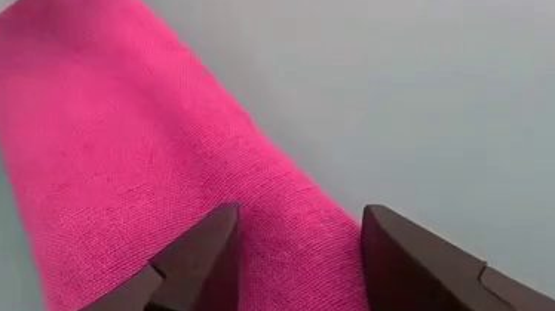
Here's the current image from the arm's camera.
I'm trying to tell which is farther from the camera, pixel <419, 86> or pixel <407, 273>. pixel <419, 86>
I want to know how far pixel <511, 288> is from pixel <419, 86>. (in millimeters) No need to be exact. 79 millimetres
quick q: pixel <511, 288> farther from cam than pixel <539, 12>? no
What is the distance between the camera and pixel <530, 298>? (in millimeters) No need to be exact. 66 millimetres
I'd like the distance from the camera to pixel <405, 236>. (in millimeters) No need to be exact. 87 millimetres
how far away is pixel <83, 199> from the camera in this shot
(in millimeters) No need to be exact. 115 millimetres
I need the actual distance from pixel <530, 298> to pixel <405, 236>, not the on-screen one. (in millimeters) No need to be exact. 24 millimetres
